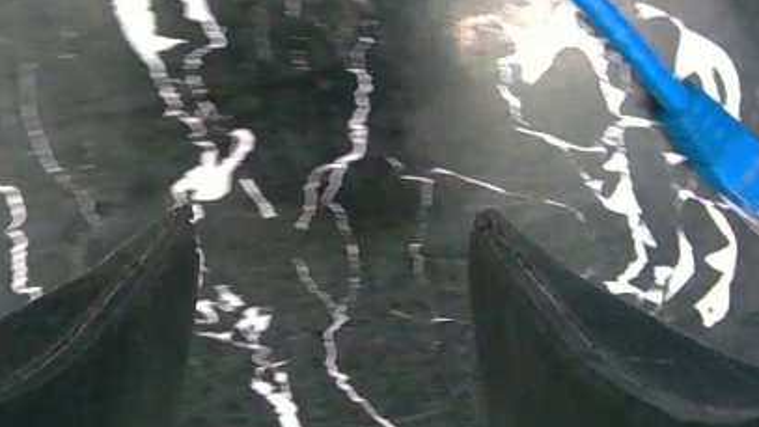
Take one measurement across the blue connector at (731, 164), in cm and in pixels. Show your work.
Actual size ~ 1.4 cm
Edges: (711, 185), (757, 138)
Size in pixels = sqrt((757 - 711)**2 + (185 - 138)**2) = 66 px
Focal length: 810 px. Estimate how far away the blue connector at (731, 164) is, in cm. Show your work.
Depth = focal length * actual size / size in pixels = 810 * 1.4 / 66 = 17.2 cm
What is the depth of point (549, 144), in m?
0.19
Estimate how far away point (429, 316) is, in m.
0.20
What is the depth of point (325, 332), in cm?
20.4
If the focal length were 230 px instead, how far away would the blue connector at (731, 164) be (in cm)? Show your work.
Depth = focal length * actual size / size in pixels = 230 * 1.4 / 66 = 4.9 cm
